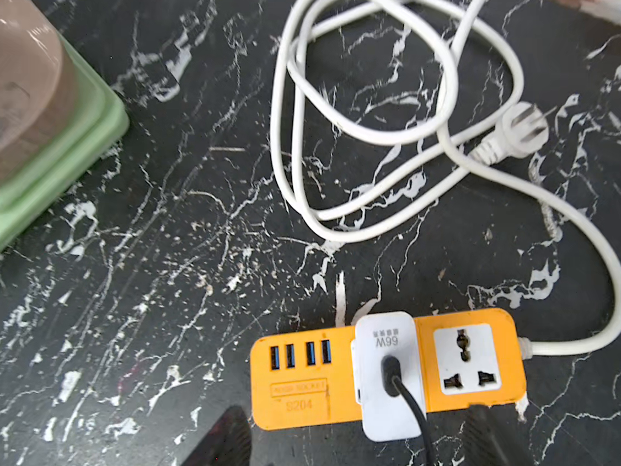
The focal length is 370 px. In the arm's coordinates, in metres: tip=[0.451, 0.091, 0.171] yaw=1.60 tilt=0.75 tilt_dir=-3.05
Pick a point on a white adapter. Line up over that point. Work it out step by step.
White adapter: pixel (386, 338)
Where the gripper would land: (370, 385)
Gap right in the picture ≈ 0.008 m
Gap up in the picture ≈ 0.020 m
Picture right, in the arm's axes = (cos(yaw), sin(yaw)) = (cos(1.60), sin(1.60)) = (-0.029, 1.000)
Picture up, in the arm's axes = (-sin(yaw), cos(yaw)) = (-1.000, -0.029)
Move = gap right × picture right + gap up × picture up = 0.008 × (-0.029, 1.000) + 0.020 × (-1.000, -0.029) = (-0.020, 0.007) m
Target = tip + move = (0.451, 0.091) + (-0.020, 0.007) = (0.431, 0.098) m
Distance to move = √((-0.020)² + 0.007²) = 0.021 m
Lined up to begin with (within 0.02 m)? 0.021 ≥ 0.02, so no
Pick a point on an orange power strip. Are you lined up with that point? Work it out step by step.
Orange power strip: pixel (303, 404)
Where the gripper would land: (370, 385)
Gap right in the picture ≈ -0.040 m
Gap up in the picture ≈ -0.016 m
Picture right, in the arm's axes = (cos(yaw), sin(yaw)) = (cos(1.60), sin(1.60)) = (-0.029, 1.000)
Picture up, in the arm's axes = (-sin(yaw), cos(yaw)) = (-1.000, -0.029)
Move = gap right × picture right + gap up × picture up = -0.040 × (-0.029, 1.000) + (-0.016) × (-1.000, -0.029) = (0.017, -0.040) m
Target = tip + move = (0.451, 0.091) + (0.017, -0.040) = (0.468, 0.051) m
Distance to move = √(0.017² + (-0.040)²) = 0.043 m
Lined up (within 0.02 m)? 0.043 ≥ 0.02, so no
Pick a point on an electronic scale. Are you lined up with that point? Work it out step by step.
Electronic scale: pixel (16, 200)
Where the gripper would land: (370, 385)
Gap right in the picture ≈ -0.257 m
Gap up in the picture ≈ 0.106 m
Picture right, in the arm's axes = (cos(yaw), sin(yaw)) = (cos(1.60), sin(1.60)) = (-0.029, 1.000)
Picture up, in the arm's axes = (-sin(yaw), cos(yaw)) = (-1.000, -0.029)
Move = gap right × picture right + gap up × picture up = -0.257 × (-0.029, 1.000) + 0.106 × (-1.000, -0.029) = (-0.099, -0.260) m
Target = tip + move = (0.451, 0.091) + (-0.099, -0.260) = (0.352, -0.169) m
Distance to move = √((-0.099)² + (-0.260)²) = 0.278 m
Lined up (within 0.02 m)? 0.278 ≥ 0.02, so no
